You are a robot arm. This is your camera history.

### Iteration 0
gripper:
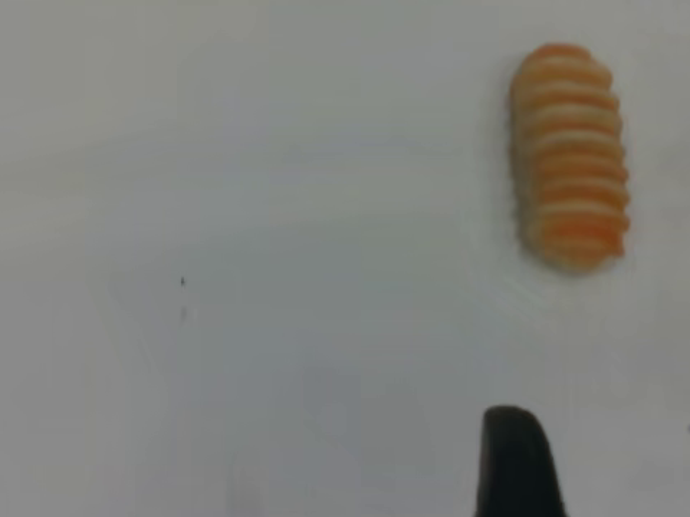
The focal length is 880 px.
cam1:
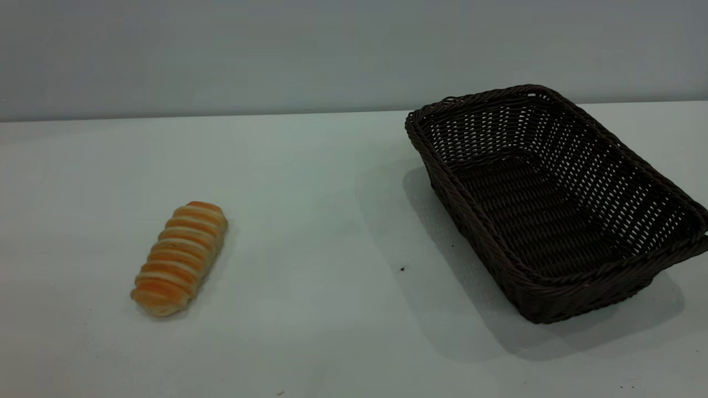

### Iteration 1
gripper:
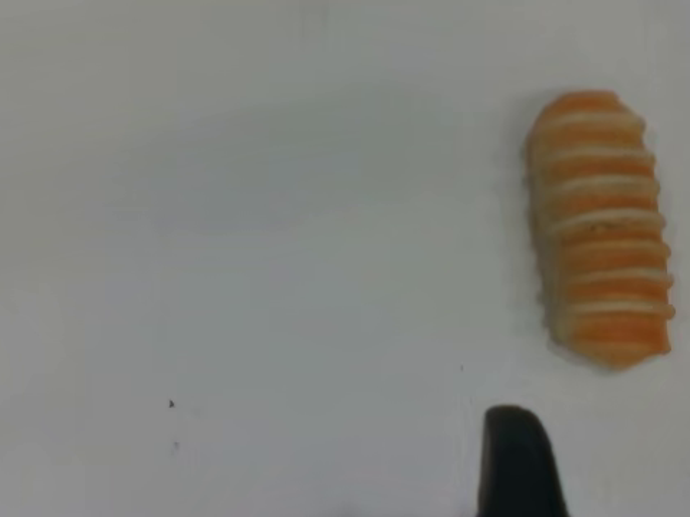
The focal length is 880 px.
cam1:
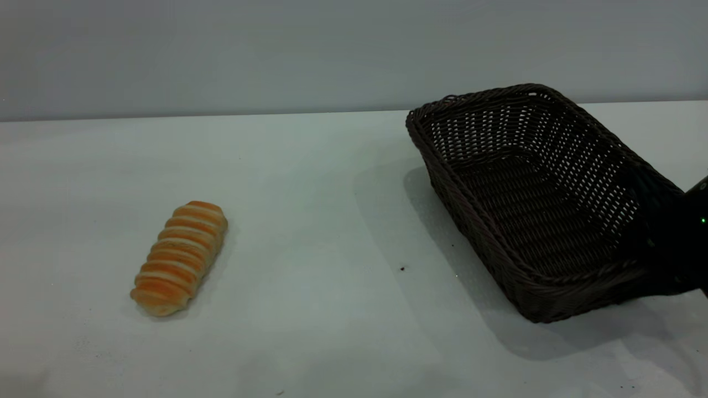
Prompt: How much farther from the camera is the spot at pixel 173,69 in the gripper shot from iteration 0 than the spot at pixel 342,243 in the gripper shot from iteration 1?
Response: 10.2 cm

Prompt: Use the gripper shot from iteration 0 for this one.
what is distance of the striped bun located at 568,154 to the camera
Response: approx. 50.4 cm

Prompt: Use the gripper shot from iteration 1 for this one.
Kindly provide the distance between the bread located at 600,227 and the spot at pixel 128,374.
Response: approx. 25.7 cm

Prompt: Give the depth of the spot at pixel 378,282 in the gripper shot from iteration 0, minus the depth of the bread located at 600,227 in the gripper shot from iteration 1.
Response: 8.1 cm

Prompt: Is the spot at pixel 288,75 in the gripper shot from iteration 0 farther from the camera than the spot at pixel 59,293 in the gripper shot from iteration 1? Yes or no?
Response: yes

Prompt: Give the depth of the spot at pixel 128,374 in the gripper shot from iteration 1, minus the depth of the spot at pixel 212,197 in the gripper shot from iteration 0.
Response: -7.4 cm

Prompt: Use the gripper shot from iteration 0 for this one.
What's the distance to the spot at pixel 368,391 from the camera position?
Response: approx. 49.0 cm

